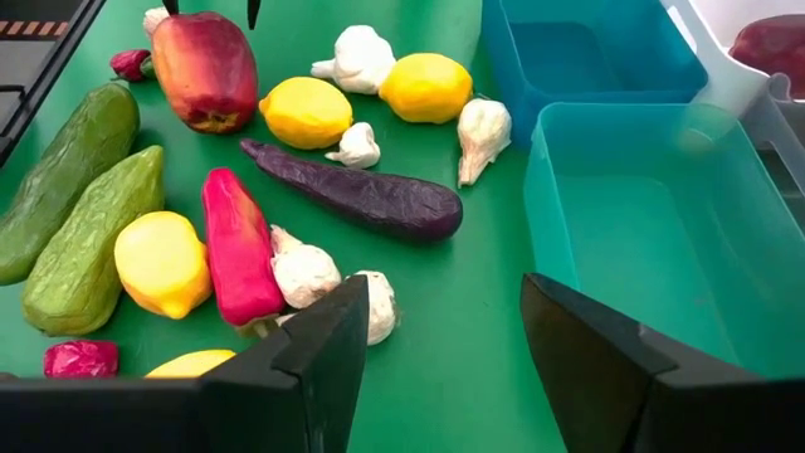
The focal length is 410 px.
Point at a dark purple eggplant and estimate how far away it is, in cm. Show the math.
Position in the image: (359, 190)
Opposite edges: (271, 176), (461, 221)
Size in pixels = √((461 - 271)² + (221 - 176)²) = 195 px
True size ≈ 13.6 cm
Depth = focal length · true size / size in pixels = 410 · 13.6 / 195 = 28.6 cm
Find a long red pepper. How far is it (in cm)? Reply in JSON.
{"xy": [239, 246], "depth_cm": 24.3}
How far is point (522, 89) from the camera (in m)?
0.275
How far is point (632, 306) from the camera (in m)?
0.257
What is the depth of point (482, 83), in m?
0.365
